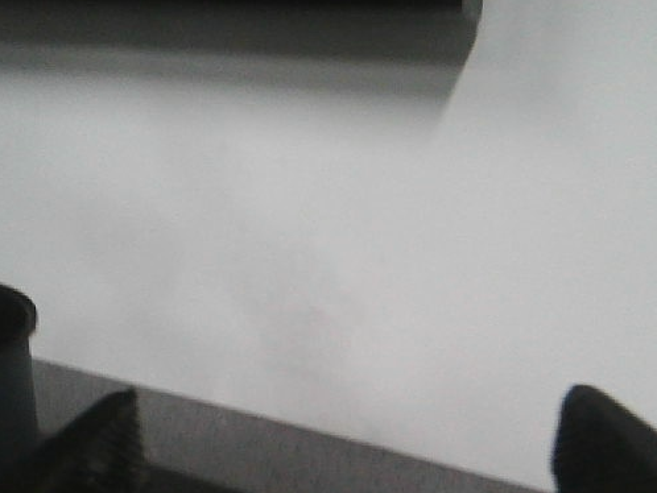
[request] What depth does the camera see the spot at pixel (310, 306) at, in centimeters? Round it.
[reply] roughly 50 cm
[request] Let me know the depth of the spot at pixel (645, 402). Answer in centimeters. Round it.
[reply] roughly 42 cm
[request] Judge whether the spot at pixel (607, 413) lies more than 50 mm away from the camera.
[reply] yes
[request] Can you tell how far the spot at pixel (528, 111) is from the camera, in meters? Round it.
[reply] roughly 0.42 m
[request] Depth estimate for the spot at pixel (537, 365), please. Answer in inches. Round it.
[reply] roughly 18 in
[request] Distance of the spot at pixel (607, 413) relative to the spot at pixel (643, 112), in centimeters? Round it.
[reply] roughly 35 cm
